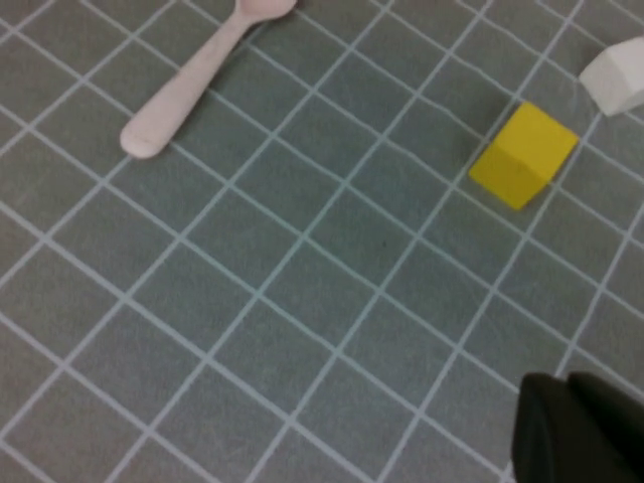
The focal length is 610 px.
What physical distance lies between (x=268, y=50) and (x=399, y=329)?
0.590 ft

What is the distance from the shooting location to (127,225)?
30.7cm

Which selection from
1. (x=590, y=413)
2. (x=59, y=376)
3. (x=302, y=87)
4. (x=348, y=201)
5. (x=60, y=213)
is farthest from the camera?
(x=302, y=87)

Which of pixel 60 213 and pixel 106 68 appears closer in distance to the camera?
pixel 60 213

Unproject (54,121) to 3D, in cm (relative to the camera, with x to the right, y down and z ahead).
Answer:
(-13.7, -6.9, 32.0)

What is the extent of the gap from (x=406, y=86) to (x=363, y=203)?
0.086 m

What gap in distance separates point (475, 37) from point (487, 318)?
186mm

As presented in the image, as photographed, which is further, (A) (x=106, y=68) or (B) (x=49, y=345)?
(A) (x=106, y=68)

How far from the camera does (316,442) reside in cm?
28.6

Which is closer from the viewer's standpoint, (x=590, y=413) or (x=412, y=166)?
(x=590, y=413)

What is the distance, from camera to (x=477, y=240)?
34.0 cm

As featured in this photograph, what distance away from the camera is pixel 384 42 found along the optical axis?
378 mm

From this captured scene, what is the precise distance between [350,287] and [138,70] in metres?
0.167

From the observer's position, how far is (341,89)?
360 mm

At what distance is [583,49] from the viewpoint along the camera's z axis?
407mm

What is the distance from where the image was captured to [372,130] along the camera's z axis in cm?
35.4

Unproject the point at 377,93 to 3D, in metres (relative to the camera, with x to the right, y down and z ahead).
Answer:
(0.035, -0.096, 0.364)

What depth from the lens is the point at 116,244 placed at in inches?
11.91

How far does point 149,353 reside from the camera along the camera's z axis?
0.287 meters

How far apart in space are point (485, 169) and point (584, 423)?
0.865 ft

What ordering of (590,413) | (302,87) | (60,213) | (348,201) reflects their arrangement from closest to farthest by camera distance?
(590,413), (60,213), (348,201), (302,87)

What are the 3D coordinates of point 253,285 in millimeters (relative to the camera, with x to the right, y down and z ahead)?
(-34, 16, 307)

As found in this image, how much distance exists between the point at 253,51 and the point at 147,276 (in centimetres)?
14.9
